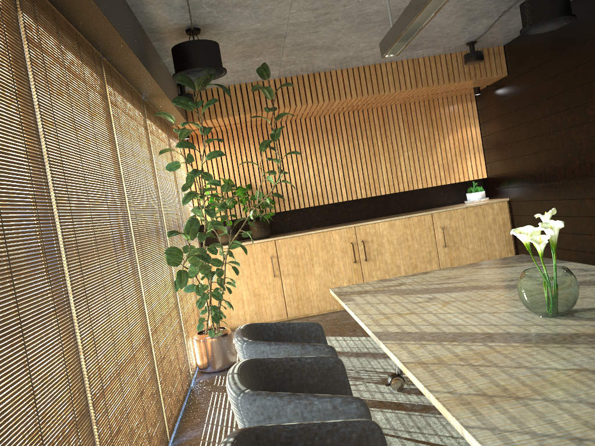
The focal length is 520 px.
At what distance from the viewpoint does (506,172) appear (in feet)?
26.2

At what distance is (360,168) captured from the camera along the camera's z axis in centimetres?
846

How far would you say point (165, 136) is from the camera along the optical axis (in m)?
6.55

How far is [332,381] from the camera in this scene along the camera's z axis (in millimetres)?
2893

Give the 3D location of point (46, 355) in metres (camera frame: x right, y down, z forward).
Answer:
(-1.05, 0.55, 2.16)

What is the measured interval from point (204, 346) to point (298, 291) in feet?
7.74

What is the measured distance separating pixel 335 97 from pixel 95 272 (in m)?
5.05

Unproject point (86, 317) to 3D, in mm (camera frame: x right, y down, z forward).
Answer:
(-1103, 494, 2699)

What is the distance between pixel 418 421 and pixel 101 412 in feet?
7.37

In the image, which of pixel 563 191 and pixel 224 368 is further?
pixel 563 191

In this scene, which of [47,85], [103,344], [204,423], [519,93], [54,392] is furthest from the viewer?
[519,93]

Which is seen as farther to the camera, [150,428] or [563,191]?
[563,191]

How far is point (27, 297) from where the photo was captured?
2.07 meters

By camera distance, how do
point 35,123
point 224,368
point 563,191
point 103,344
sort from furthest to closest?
point 563,191
point 224,368
point 103,344
point 35,123

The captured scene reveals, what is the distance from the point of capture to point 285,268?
779cm

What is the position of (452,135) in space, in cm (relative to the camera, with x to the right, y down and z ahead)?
(260, -146, 861)

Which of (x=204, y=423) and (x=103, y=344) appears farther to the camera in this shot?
(x=204, y=423)

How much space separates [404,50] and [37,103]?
5.36m

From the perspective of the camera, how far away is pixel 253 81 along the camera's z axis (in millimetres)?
7115

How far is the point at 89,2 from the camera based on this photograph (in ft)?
9.81

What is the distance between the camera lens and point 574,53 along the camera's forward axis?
5.95m

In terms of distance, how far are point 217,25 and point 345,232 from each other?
3.90 metres

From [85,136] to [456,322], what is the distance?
2474mm
